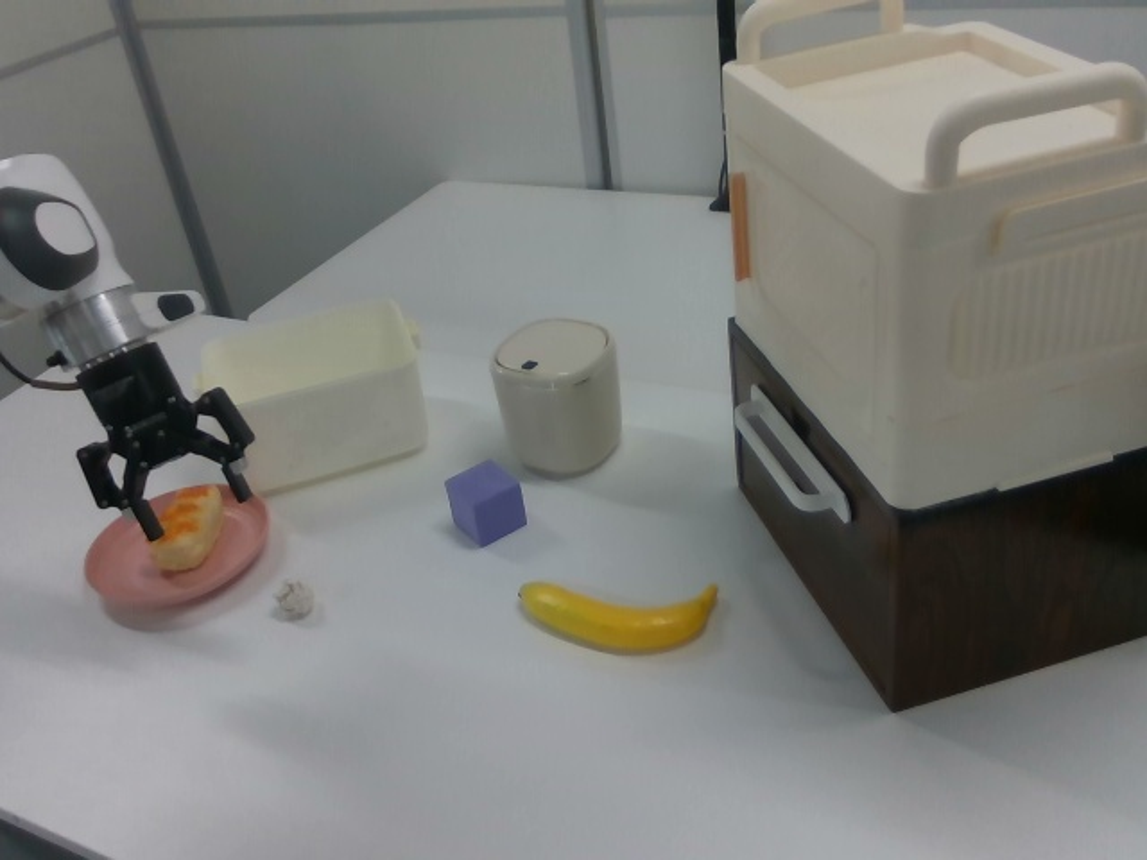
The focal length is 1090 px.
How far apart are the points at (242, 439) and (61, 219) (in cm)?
23.6
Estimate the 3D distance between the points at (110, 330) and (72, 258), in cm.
8.1
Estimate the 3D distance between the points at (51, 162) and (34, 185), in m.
0.045
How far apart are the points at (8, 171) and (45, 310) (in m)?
0.118
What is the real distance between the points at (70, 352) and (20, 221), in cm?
13.7
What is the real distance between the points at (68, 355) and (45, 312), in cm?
4.2
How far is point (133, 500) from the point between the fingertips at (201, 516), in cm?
6.1
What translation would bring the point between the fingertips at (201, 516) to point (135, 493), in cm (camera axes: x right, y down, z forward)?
-5.6, -2.2, -1.3
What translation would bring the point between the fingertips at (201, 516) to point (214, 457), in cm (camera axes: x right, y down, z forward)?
2.0, -5.5, -2.4
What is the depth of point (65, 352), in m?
0.939
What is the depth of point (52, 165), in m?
0.933
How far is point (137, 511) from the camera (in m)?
0.995
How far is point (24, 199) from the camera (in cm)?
84.7
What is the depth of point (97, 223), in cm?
95.4
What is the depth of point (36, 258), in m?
0.843
